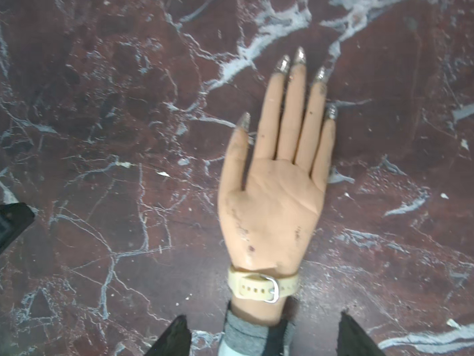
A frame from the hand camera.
- lateral move to align with the metal buckle at 274,292: 0.9 cm to the right
- the metal buckle at 274,292 forward offset from fingertips along the gripper's axis: 6.1 cm
